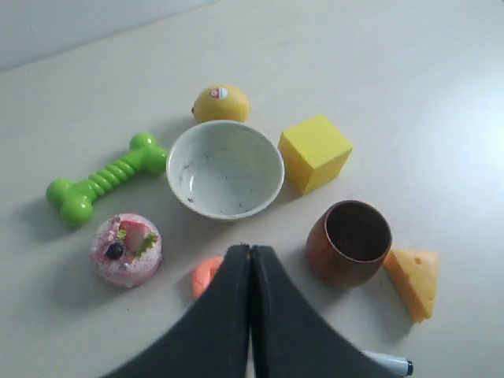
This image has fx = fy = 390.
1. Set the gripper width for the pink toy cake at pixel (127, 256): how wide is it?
0.066 m
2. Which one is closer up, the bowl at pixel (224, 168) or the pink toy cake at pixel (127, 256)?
the pink toy cake
